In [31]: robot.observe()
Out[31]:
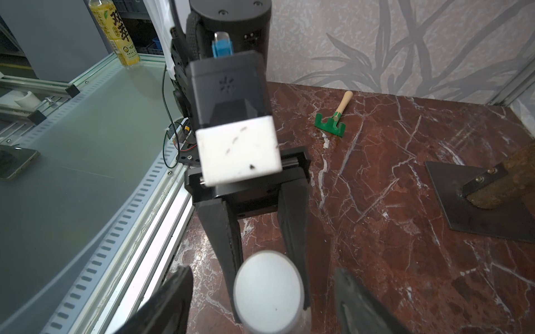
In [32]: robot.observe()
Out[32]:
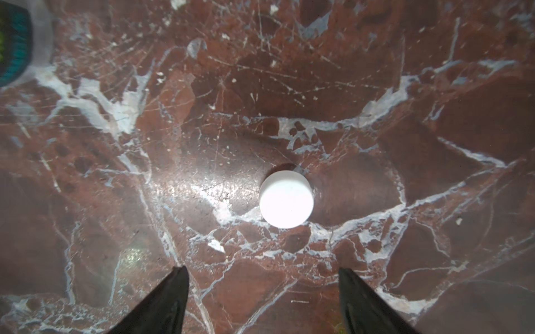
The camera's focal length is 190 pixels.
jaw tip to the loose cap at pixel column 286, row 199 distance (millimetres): 52
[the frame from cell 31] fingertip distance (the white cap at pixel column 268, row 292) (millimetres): 14
